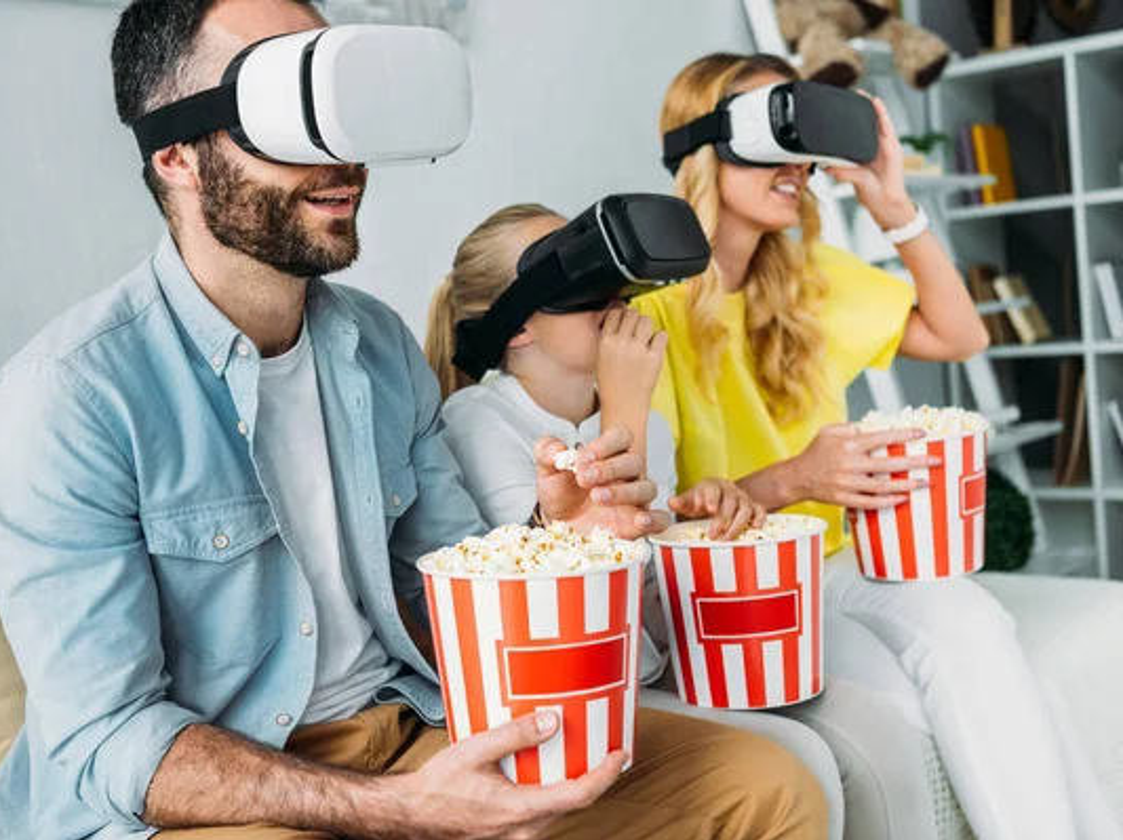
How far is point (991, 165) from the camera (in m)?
3.748
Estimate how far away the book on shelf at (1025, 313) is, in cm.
372.1
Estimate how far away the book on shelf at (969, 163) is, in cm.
371.9
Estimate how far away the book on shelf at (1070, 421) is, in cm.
367.4
